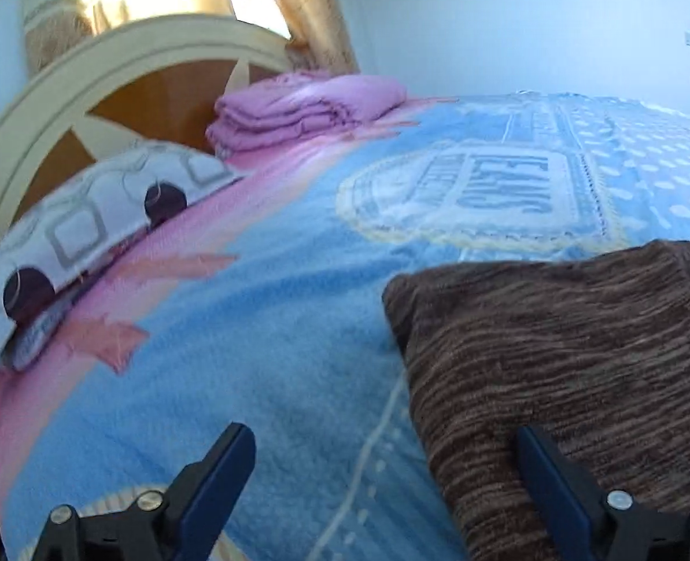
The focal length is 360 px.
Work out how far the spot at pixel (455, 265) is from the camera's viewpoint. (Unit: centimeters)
16.9 centimeters
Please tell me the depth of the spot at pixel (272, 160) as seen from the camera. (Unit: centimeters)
68.7 centimeters
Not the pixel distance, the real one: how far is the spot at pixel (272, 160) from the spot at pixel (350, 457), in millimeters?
656 millimeters
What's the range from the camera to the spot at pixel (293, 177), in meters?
0.529 meters
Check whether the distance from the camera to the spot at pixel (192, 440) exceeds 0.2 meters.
no
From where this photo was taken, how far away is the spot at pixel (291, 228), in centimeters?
35.6 centimeters
